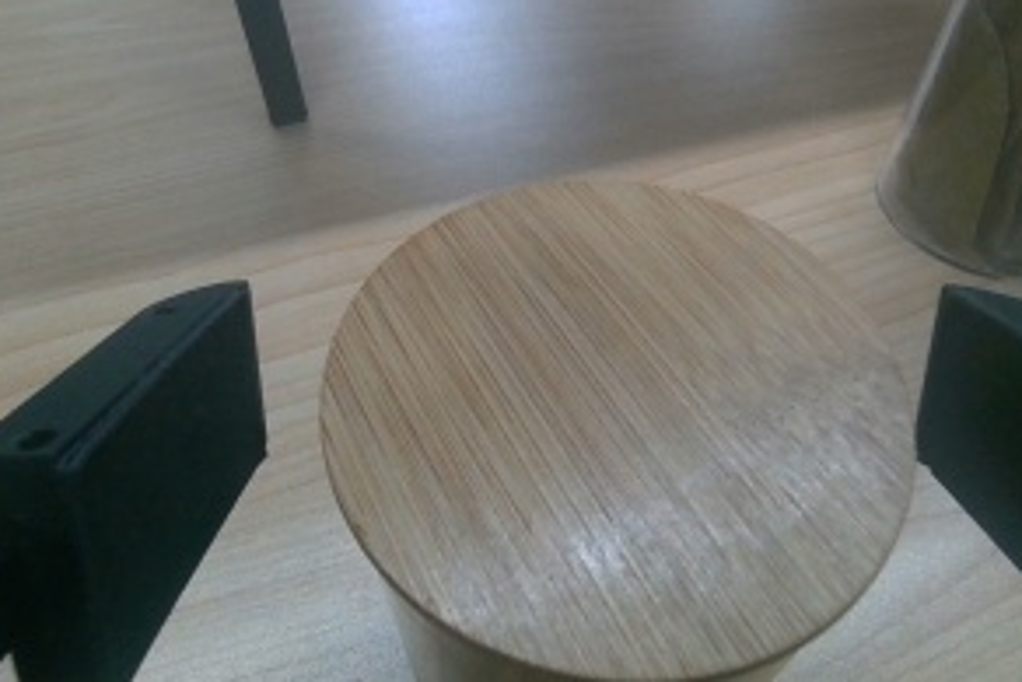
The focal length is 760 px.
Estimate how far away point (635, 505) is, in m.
0.079
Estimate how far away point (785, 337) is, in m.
0.094
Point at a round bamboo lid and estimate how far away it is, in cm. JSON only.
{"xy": [617, 428], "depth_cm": 8.5}
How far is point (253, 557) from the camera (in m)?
0.162
